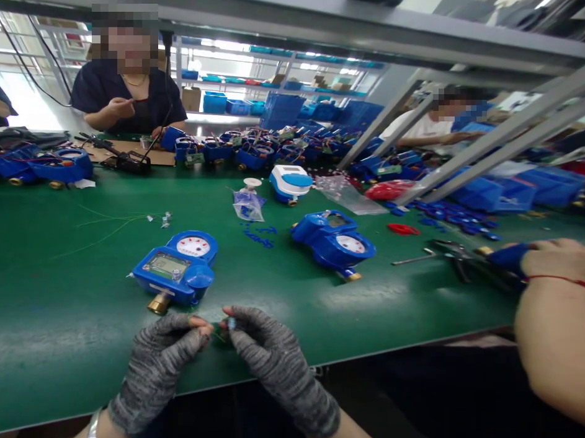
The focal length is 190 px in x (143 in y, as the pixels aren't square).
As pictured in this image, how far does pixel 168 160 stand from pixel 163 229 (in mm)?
458

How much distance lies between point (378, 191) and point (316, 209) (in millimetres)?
286

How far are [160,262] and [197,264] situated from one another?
2.32 inches

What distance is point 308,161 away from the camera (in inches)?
40.32

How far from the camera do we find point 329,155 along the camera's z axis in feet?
3.54

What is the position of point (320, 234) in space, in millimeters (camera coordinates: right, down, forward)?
(49, 40, 445)

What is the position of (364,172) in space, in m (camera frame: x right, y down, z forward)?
(0.292, -0.273, 1.053)

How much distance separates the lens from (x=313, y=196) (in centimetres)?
76.9

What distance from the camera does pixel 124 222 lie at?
36.7cm

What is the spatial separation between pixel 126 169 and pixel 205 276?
0.63 meters

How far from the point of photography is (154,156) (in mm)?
633

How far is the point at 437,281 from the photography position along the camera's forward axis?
63.4 cm

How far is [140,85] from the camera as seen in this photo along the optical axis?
696 mm

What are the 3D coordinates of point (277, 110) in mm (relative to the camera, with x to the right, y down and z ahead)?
(-303, -2932, 4131)

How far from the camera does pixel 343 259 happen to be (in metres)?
0.45

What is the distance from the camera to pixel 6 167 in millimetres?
269
